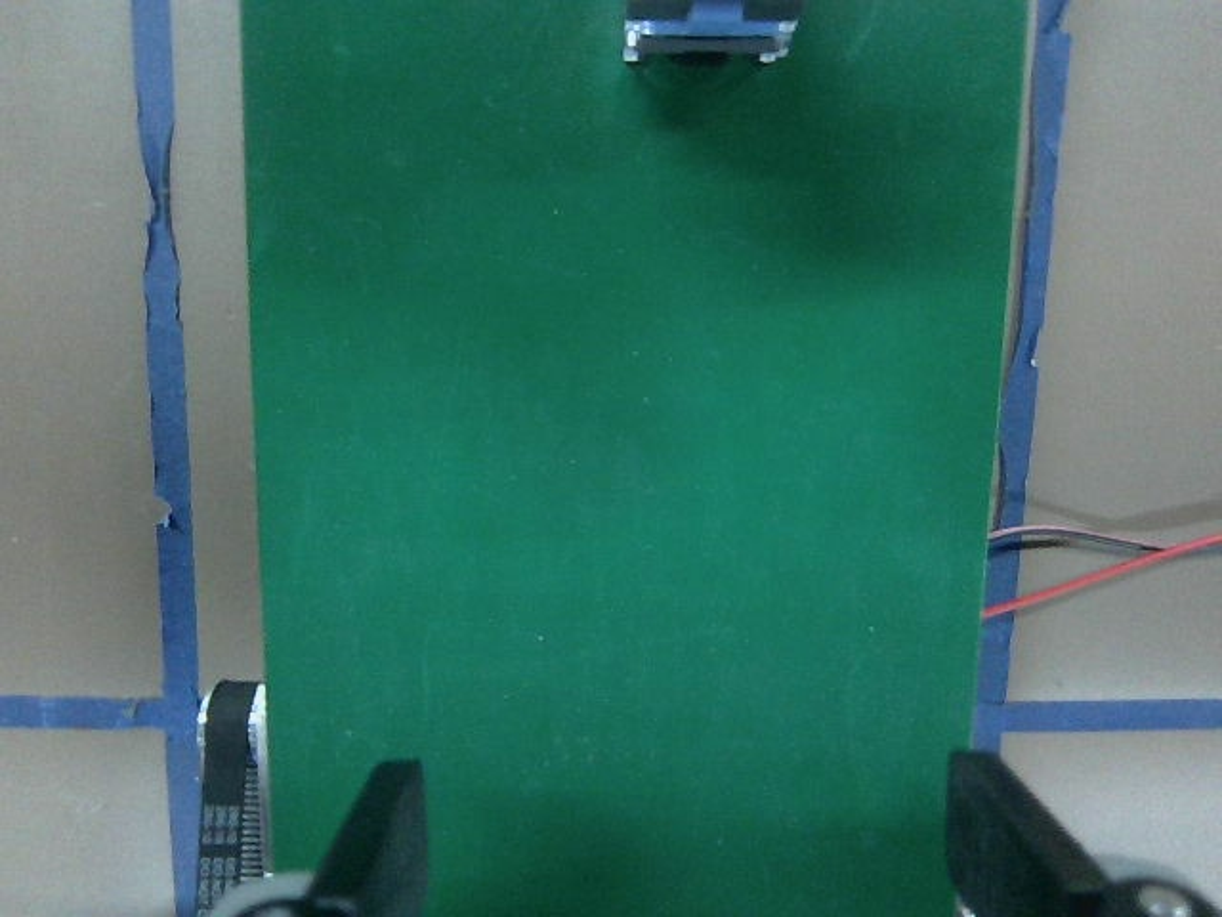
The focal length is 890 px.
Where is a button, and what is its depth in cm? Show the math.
Position in the image: (707, 37)
Edges: (625, 32), (795, 32)
Span in the image = 795 - 625 = 170 px
Physical span ≈ 3.1 cm
Distance from the camera = focal length · physical span / span in the image = 890 · 3.1 / 170 = 16.2 cm
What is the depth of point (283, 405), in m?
0.173
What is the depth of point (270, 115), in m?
0.165
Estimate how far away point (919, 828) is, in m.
0.190
